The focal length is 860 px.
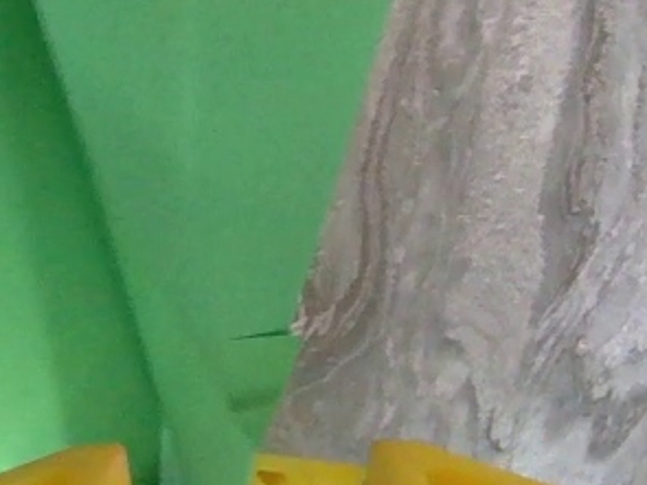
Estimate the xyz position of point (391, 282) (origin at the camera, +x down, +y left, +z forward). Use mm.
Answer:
(11, -19, 250)

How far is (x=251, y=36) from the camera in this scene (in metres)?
0.163

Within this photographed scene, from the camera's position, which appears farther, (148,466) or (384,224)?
(384,224)

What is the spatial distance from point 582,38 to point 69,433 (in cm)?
20.0

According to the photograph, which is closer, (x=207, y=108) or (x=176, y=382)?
(x=207, y=108)

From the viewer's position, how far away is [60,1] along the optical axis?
0.127 m

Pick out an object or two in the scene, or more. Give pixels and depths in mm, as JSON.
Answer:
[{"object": "paper", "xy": [178, 77], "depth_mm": 153}]

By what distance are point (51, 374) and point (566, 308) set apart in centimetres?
26.4

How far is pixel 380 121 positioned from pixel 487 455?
210 mm

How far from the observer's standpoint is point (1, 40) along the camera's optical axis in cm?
12.4

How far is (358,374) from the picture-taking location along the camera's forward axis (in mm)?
259

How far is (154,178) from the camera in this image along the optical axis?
15.9cm

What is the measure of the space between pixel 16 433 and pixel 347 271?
9.8 cm

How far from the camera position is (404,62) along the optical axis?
0.209 m

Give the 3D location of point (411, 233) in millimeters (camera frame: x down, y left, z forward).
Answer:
(-3, -24, 248)

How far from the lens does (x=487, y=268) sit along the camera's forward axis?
29.9 centimetres

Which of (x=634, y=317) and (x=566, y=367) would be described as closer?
(x=566, y=367)

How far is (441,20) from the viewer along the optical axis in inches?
8.41
